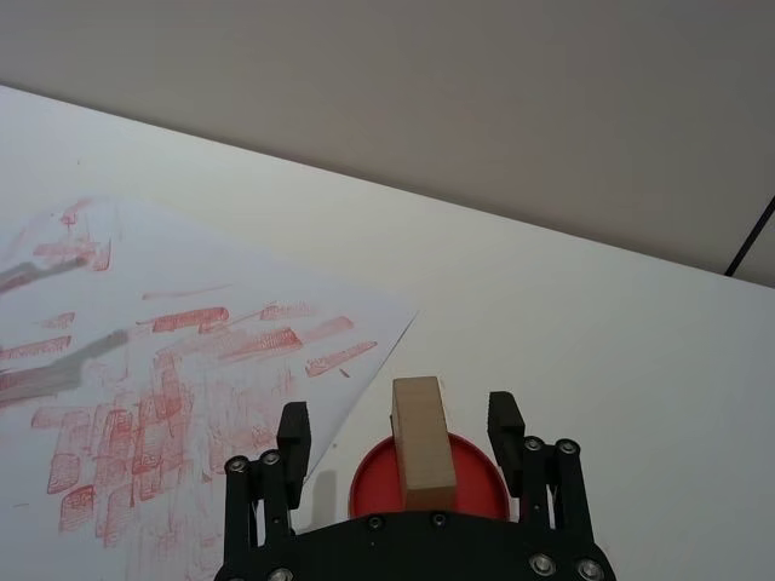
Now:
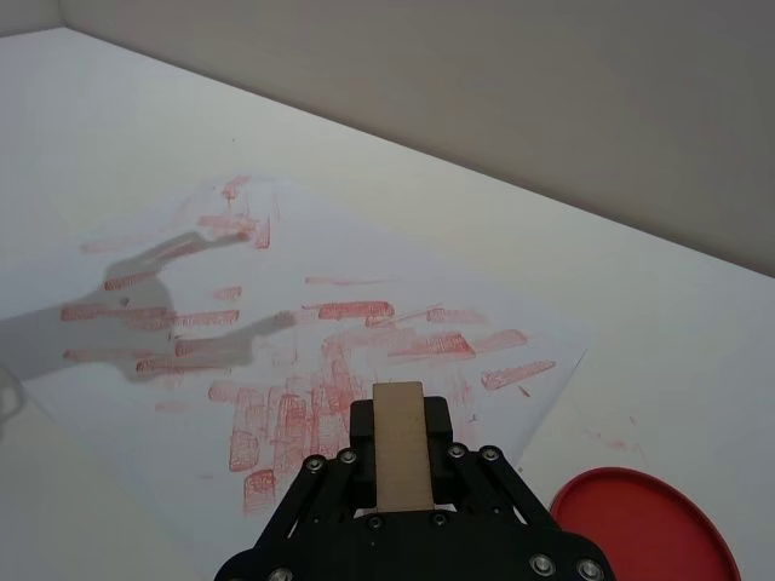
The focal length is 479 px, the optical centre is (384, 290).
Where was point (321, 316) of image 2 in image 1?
[155, 330]
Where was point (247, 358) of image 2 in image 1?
[76, 382]
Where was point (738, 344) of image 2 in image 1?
[541, 302]
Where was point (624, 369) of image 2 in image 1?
[440, 339]
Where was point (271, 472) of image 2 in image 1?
[91, 488]
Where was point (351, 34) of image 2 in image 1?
[182, 46]
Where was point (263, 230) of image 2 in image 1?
[103, 252]
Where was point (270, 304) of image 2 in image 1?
[104, 325]
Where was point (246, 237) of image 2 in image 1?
[84, 261]
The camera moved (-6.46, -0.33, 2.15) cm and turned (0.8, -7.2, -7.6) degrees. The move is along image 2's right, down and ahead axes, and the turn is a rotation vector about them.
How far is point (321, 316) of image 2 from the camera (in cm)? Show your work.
Match in image 1: (155, 330)
Lens distortion: small
Without the rotation = (155, 330) rotated by (-0.8, 7.2, 7.6) degrees = (221, 309)
Disparity in x = 221 - 321 = -100 px
Pixels from centre = 221 - 384 = -163 px
Depth = (focal length * move right - pixels from centre * move ahead) / disparity = (479 * (-6.46) - (-163) * 2.15) / (-100) = (-3094.34 - (-350.45)) / (-100) = -2743.89 / (-100) = 27.4 cm
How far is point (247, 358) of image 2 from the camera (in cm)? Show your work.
Match in image 1: (76, 382)
Lens distortion: small
Without the rotation = (76, 382) rotated by (-0.8, 7.2, 7.6) degrees = (145, 347)
Disparity in x = 145 - 247 = -102 px
Pixels from centre = 145 - 384 = -239 px
Depth = (focal length * move right - pixels from centre * move ahead) / disparity = (479 * (-6.46) - (-239) * 2.15) / (-102) = (-3094.34 - (-513.85)) / (-102) = -2580.49 / (-102) = 25.3 cm
